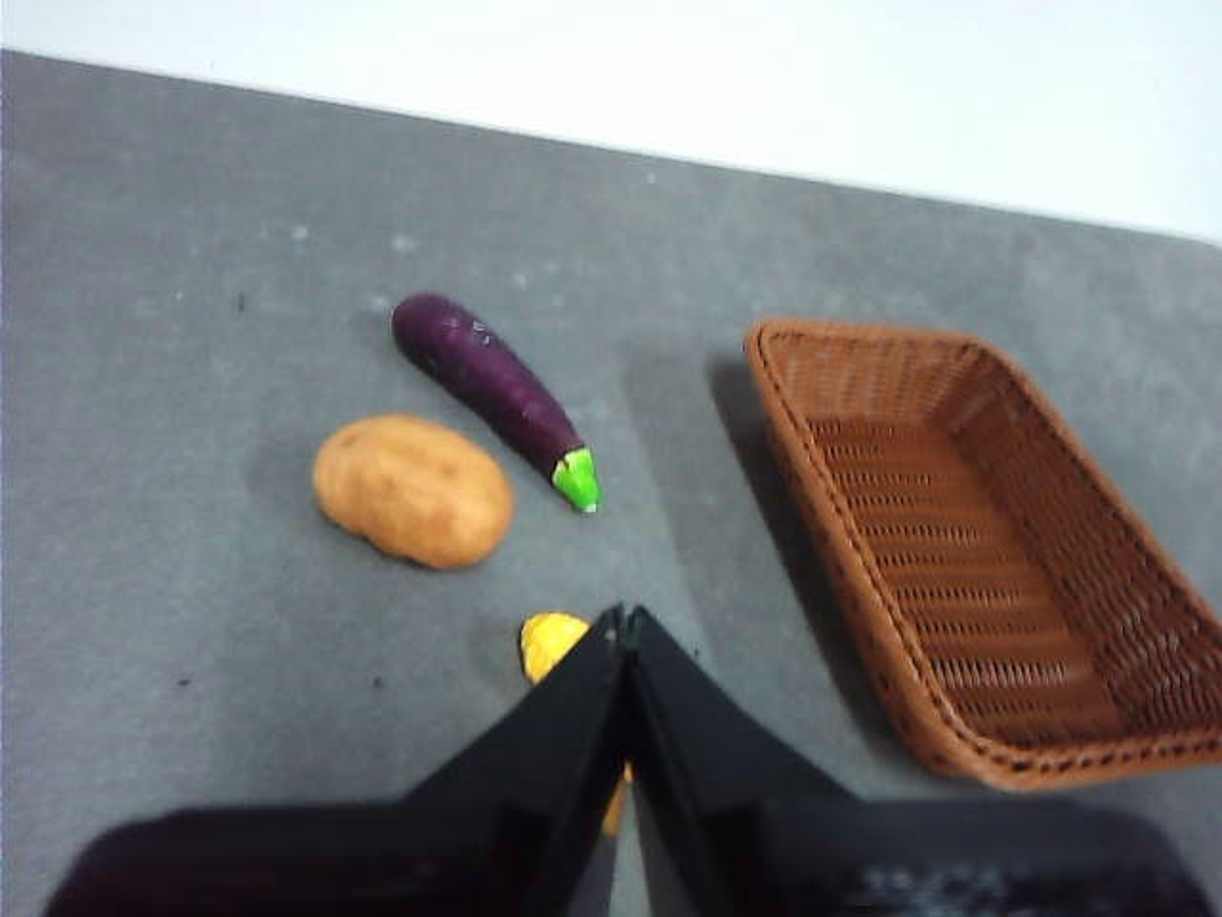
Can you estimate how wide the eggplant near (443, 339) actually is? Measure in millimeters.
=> It's about 36 millimeters across.
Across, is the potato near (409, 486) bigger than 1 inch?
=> yep
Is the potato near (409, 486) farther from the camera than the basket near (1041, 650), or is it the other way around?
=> The basket, I'd say.
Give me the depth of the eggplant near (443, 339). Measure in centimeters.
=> Roughly 47.2 centimeters.
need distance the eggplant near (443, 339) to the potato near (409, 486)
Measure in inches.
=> It comes to 5.1 inches.
